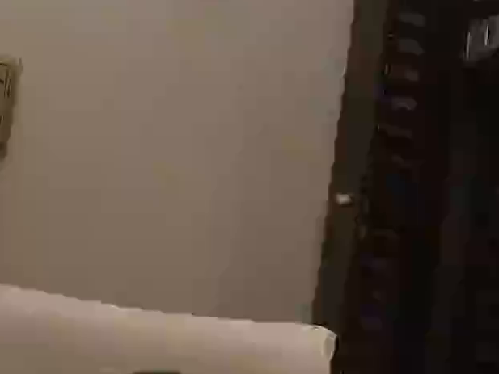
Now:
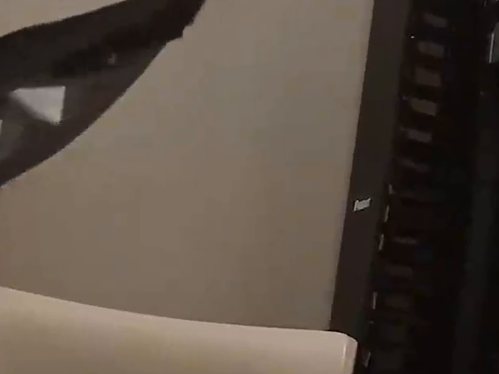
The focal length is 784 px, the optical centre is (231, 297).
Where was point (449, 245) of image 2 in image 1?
[427, 238]
